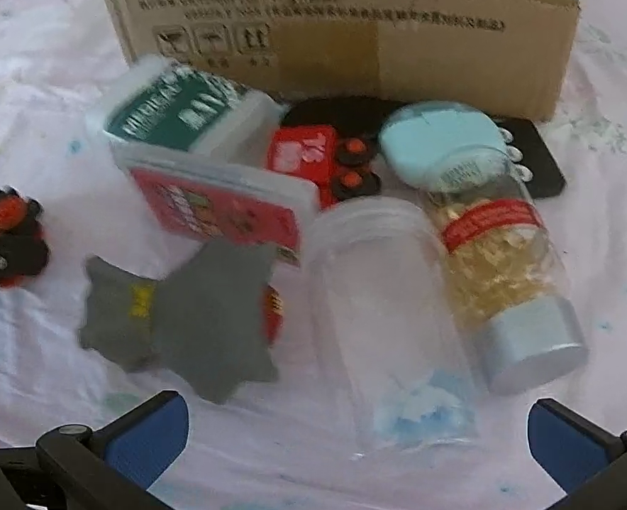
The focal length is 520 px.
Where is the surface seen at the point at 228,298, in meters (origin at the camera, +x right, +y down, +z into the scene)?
(-0.029, 0.015, 0.182)

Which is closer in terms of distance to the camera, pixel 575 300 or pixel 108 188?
pixel 575 300

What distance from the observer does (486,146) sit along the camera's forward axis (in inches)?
8.95

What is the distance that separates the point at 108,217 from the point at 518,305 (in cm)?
19.9

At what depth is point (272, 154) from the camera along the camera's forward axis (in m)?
0.235

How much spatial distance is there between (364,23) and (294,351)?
158mm

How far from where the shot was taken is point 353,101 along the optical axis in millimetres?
275

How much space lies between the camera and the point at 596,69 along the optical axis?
303mm

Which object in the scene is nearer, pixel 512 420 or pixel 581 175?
pixel 512 420

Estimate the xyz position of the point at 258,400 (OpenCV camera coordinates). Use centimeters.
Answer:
(-2.2, 5.5, 19.6)

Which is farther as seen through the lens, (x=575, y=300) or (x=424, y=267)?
(x=575, y=300)

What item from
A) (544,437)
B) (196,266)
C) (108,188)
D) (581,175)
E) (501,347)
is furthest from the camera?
(108,188)

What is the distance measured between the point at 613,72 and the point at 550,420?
289 mm

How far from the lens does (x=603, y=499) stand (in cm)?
6.2

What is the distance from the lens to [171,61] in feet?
0.861

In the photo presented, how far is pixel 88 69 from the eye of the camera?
0.341 metres

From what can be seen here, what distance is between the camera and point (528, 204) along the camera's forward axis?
0.189 meters

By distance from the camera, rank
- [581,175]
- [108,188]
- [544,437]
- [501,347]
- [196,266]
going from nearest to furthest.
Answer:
[544,437], [501,347], [196,266], [581,175], [108,188]

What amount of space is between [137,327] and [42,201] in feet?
0.458

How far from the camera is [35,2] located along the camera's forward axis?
435 mm

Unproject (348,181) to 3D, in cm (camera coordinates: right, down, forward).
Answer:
(1.4, -3.0, 21.8)

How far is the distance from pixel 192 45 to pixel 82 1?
0.237 m

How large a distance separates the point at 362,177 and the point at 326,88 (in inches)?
3.30
